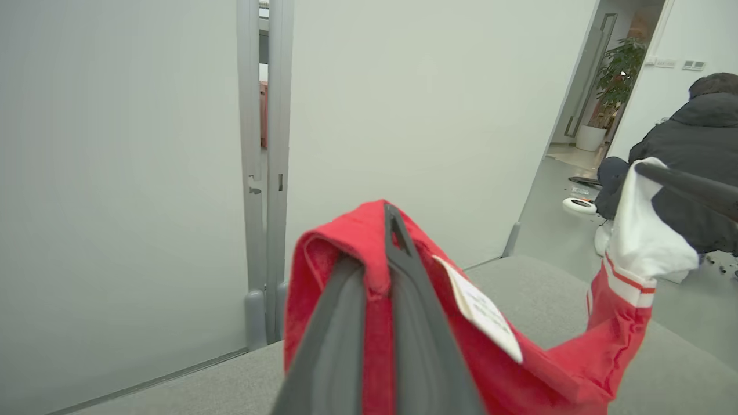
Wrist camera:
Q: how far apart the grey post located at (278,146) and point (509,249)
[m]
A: Roughly 1.016 m in a straight line.
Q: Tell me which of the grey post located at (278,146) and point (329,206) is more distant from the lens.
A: Point (329,206) is the more distant one.
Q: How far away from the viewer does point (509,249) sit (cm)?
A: Estimated at 115.3 cm.
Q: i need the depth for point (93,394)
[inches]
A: I'd estimate 20.0 in.
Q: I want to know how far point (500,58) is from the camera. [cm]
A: Looks like 71.3 cm.
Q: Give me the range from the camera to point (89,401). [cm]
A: Depth: 50.8 cm.
